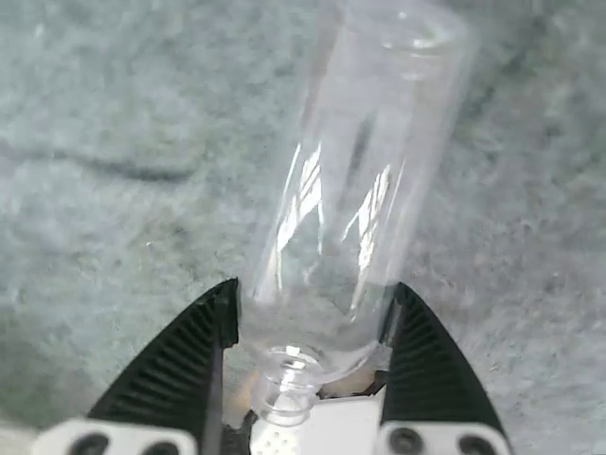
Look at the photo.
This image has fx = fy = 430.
Depth to the point at (520, 201), please. Spell it out.
One hundred seventy-eight millimetres.
From where this photo was taken, how far away is the point at (191, 148)? Spell it out.
One hundred sixty-six millimetres.
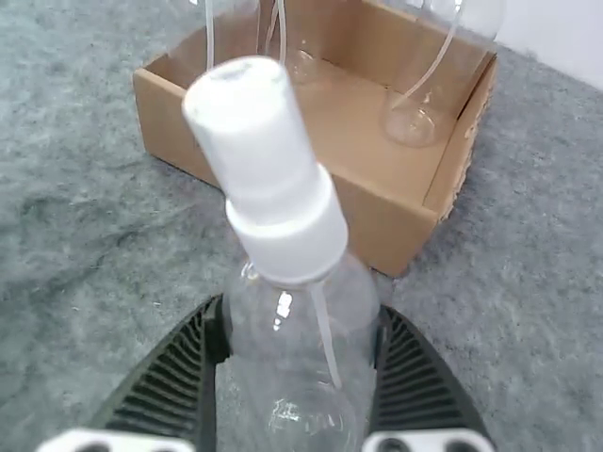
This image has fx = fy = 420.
Depth to the point at (71, 284), please. Spell it out.
Two hundred eight millimetres.
From where this photo was taken, how far away is the point at (408, 289)? Spell it out.
Two hundred twenty-nine millimetres.
